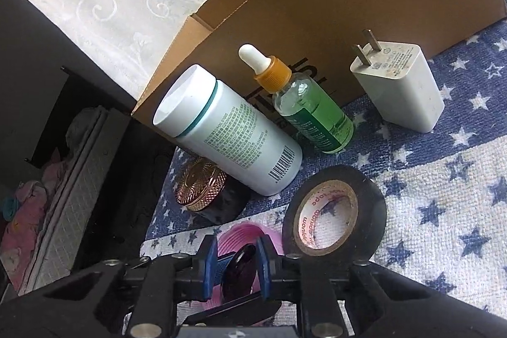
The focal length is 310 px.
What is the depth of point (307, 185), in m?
0.189
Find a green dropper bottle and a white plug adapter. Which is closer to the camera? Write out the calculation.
Green dropper bottle: pixel (302, 103), depth ≈ 18.4 cm
White plug adapter: pixel (395, 75), depth ≈ 13.6 cm
Compare the depths: 13.6 < 18.4
Closer: white plug adapter
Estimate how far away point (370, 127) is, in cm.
19.5
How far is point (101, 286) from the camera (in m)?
0.073
